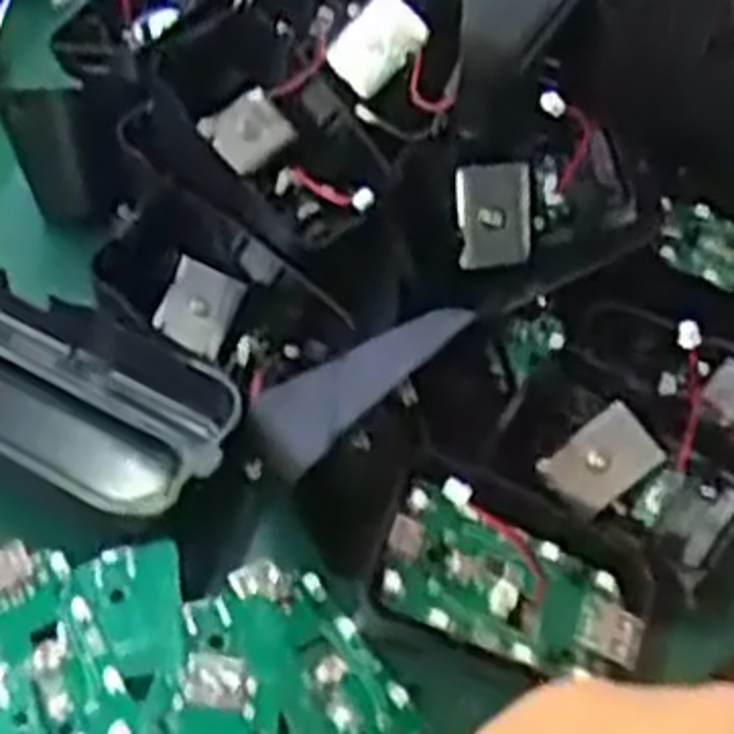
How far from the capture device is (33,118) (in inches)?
15.78

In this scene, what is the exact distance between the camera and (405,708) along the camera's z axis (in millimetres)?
309

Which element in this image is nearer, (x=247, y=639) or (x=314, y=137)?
(x=247, y=639)

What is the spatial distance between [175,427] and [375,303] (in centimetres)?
6.5

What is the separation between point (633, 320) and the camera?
1.178 feet

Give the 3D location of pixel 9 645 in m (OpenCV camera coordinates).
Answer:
(-0.085, 0.066, 0.307)

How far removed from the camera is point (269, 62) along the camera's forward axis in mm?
383

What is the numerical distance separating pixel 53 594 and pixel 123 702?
0.036m

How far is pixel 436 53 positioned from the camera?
0.408 m

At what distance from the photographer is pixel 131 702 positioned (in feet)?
0.957

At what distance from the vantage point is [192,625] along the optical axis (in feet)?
1.024

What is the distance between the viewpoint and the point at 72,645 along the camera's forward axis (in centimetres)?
30.4

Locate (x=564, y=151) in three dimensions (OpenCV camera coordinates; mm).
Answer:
(52, -57, 359)

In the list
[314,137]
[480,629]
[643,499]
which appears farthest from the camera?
[314,137]

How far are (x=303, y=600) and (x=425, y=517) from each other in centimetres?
4.3

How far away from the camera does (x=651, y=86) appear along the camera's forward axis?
0.392 metres

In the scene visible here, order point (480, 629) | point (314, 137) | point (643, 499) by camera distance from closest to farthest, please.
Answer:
1. point (480, 629)
2. point (643, 499)
3. point (314, 137)

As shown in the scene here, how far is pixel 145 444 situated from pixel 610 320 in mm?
131

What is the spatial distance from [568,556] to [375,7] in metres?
0.180

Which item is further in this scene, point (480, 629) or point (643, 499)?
point (643, 499)

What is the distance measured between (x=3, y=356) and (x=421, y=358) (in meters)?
0.122

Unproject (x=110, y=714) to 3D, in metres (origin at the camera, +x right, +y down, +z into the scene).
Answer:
(-0.057, 0.078, 0.291)
